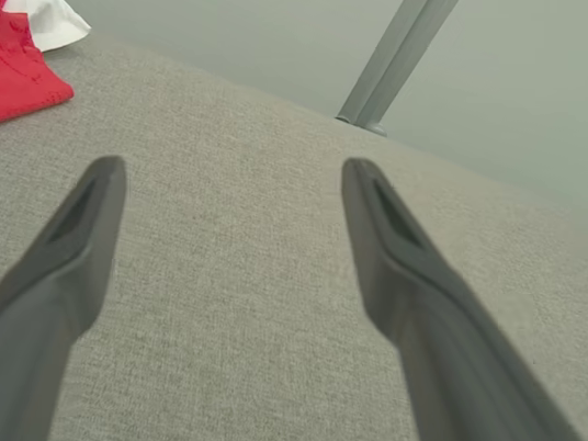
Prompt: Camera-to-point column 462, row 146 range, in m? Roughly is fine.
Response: Depth: 0.83 m.

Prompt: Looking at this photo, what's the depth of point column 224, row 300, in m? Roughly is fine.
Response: I'd say 0.26 m.

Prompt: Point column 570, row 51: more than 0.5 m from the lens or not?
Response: yes

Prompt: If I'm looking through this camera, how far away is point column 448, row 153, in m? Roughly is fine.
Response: The depth is 0.83 m.

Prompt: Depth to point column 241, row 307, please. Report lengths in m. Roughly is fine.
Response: That's 0.27 m.

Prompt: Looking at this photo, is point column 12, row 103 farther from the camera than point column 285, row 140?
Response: no

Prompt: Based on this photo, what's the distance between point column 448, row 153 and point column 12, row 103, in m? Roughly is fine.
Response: My estimate is 0.67 m.

